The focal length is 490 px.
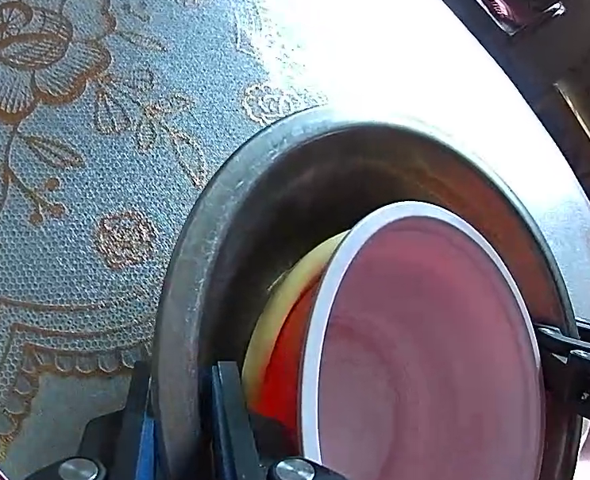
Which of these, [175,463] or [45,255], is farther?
[45,255]

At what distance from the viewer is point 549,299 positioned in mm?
183

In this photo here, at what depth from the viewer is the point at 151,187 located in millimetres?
174

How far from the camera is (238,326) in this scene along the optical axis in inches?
5.50

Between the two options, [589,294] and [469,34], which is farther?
[469,34]

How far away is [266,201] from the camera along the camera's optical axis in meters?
0.138

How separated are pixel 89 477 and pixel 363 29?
287 millimetres

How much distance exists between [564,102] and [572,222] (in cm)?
154.1

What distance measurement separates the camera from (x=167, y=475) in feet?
0.301

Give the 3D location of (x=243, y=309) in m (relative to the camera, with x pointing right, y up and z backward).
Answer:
(-0.015, -0.020, -0.142)

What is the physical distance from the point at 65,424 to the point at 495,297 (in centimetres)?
15.0

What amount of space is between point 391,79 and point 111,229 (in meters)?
0.192

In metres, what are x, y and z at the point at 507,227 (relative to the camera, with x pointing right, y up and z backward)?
(0.087, 0.005, -0.186)

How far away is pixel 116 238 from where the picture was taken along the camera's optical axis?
0.160m

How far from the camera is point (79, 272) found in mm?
149

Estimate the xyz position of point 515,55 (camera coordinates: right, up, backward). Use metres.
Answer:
(0.973, 0.759, -1.823)

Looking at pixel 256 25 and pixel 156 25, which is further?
pixel 256 25

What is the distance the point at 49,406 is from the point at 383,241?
0.114m

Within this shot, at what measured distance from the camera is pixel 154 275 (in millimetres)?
162

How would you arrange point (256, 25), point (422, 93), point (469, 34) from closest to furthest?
point (256, 25) → point (422, 93) → point (469, 34)

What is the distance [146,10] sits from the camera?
0.680 feet

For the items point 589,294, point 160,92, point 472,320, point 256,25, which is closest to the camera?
point 472,320

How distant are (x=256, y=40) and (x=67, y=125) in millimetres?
111
